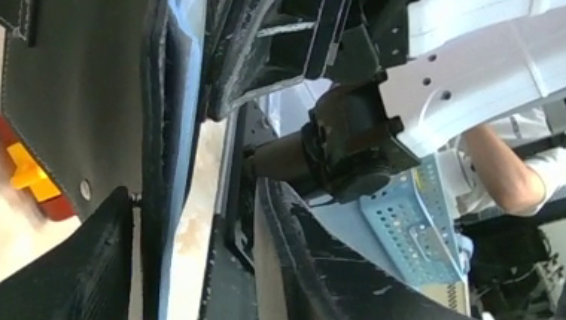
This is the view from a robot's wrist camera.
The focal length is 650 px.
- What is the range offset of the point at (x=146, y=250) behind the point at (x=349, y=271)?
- around 3.2 centimetres
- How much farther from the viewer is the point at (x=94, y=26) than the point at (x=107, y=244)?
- around 3.5 centimetres
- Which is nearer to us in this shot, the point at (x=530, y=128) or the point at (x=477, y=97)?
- the point at (x=477, y=97)
